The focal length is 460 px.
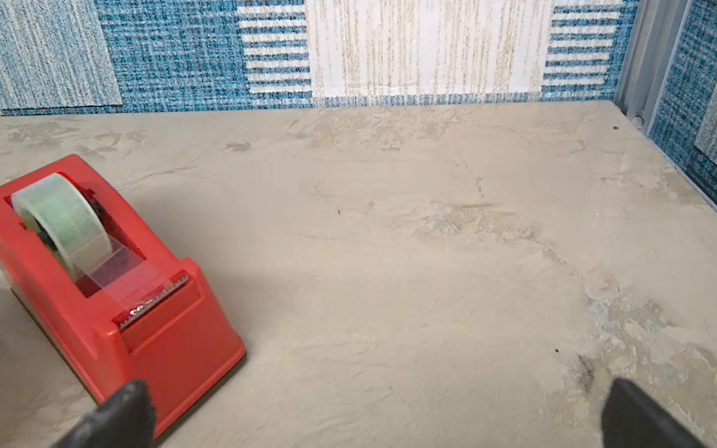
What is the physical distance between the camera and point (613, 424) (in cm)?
9.7

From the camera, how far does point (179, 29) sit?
0.461 m

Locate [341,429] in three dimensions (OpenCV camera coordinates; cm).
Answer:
(-0.7, 8.7, 23.0)

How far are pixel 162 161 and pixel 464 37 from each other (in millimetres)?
316

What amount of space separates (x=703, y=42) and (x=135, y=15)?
1.809 feet

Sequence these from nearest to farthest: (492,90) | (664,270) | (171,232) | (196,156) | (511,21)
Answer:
(664,270) < (171,232) < (196,156) < (511,21) < (492,90)

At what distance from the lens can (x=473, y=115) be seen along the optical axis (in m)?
0.444

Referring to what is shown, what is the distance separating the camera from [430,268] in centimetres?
30.0

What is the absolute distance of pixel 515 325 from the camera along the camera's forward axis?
10.44 inches

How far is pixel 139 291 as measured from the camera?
21.0 cm

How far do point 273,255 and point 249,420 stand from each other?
0.104 meters

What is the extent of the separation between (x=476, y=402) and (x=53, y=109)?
20.77 inches

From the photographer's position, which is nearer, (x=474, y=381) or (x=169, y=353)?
(x=169, y=353)

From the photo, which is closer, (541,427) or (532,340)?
(541,427)

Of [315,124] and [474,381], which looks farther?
[315,124]

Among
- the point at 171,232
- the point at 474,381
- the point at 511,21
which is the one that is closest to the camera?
the point at 474,381

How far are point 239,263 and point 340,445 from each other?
13.1cm

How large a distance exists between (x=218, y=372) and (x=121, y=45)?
38.0cm

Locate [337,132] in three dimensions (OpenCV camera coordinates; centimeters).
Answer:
(-1.9, -8.2, 42.8)

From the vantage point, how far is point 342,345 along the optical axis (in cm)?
26.2

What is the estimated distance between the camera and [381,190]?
362mm

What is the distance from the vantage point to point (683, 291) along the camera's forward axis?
0.909ft

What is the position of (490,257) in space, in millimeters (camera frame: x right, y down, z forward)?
(87, 19, 304)
